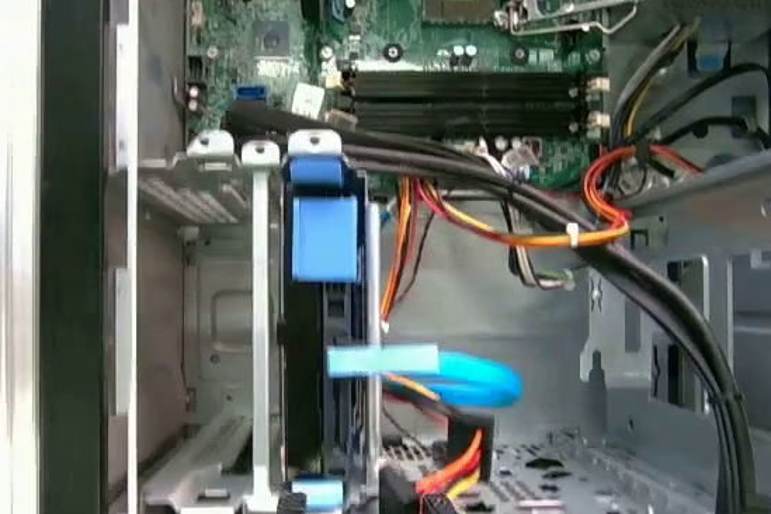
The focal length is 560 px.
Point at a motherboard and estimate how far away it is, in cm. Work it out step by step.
Location: (297, 31)
Edge pixels: (187, 71), (601, 71)
Size in the image = 601 - 187 = 414 px
Actual size ≈ 24.2 cm
Distance = focal length * actual size / size in the image = 560 * 24.2 / 414 = 32.7 cm
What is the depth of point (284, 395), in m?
0.19
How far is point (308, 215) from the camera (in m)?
0.18
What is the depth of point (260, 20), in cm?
32.3
